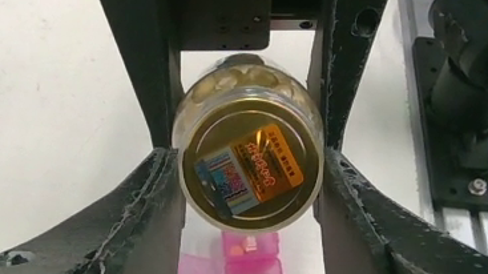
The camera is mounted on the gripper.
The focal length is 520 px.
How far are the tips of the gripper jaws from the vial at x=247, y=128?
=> Approximately 18 millimeters.
